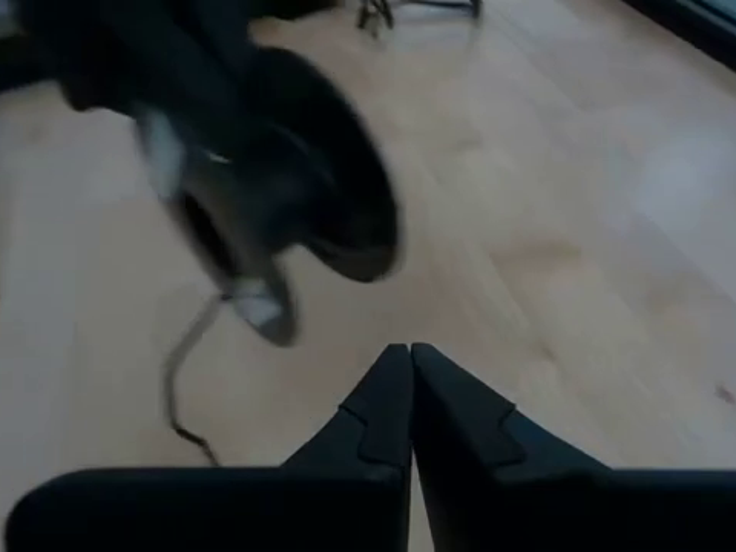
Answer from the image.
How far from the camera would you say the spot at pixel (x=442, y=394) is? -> approx. 3.1 inches
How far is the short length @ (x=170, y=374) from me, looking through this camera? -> approx. 9.2 inches
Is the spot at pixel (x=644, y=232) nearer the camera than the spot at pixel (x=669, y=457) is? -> nope
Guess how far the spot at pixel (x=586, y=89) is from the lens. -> approx. 13.0 inches
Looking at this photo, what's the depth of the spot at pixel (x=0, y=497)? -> approx. 8.1 inches
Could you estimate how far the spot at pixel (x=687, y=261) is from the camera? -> approx. 9.4 inches
